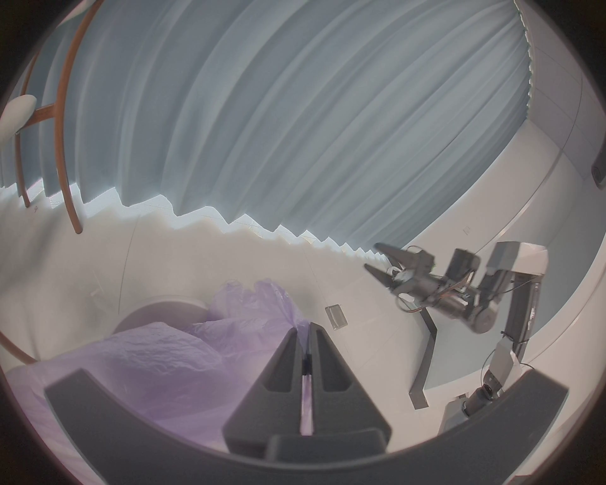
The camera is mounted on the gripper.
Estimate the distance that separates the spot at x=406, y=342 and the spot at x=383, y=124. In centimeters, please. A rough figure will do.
about 139 centimetres
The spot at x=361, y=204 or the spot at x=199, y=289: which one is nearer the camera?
the spot at x=199, y=289
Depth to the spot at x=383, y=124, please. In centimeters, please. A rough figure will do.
about 55 centimetres
